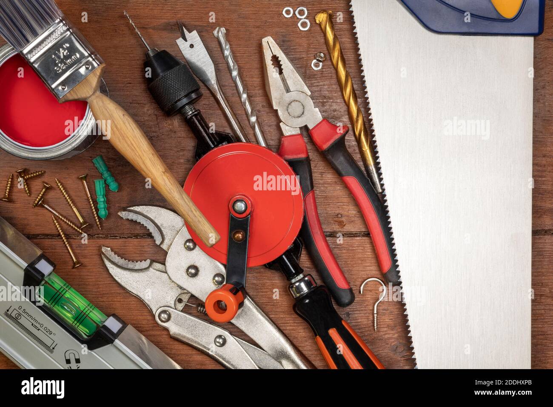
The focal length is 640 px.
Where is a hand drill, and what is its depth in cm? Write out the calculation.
Position in the image: (179, 95)
Endpoints: (125, 12), (215, 147)
Size in pixels = sqrt((215 - 125)^2 + (147 - 12)^2) = 162 px
True size: about 11.5 cm
Depth = focal length * true size / size in pixels = 640 * 11.5 / 162 = 45.4 cm
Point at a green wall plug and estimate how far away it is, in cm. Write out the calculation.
Position in the image: (101, 197)
Endpoints: (99, 179), (103, 219)
Size in pixels = sqrt((103 - 99)^2 + (219 - 179)^2) = 40 px
True size: about 2.9 cm
Depth = focal length * true size / size in pixels = 640 * 2.9 / 40 = 46.4 cm
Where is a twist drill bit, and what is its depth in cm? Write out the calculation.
Position in the image: (351, 98)
Endpoints: (323, 11), (379, 193)
Size in pixels = sqrt((379 - 323)^2 + (193 - 11)^2) = 190 px
True size: about 14.1 cm
Depth = focal length * true size / size in pixels = 640 * 14.1 / 190 = 47.5 cm
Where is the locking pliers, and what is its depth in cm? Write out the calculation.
Position in the image: (198, 284)
Endpoints: (120, 214), (309, 367)
Size in pixels = sqrt((309 - 120)^2 + (367 - 214)^2) = 243 px
True size: about 18.0 cm
Depth = focal length * true size / size in pixels = 640 * 18.0 / 243 = 47.4 cm
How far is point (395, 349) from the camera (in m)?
0.480
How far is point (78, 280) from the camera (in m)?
0.482
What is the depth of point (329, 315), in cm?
46.2
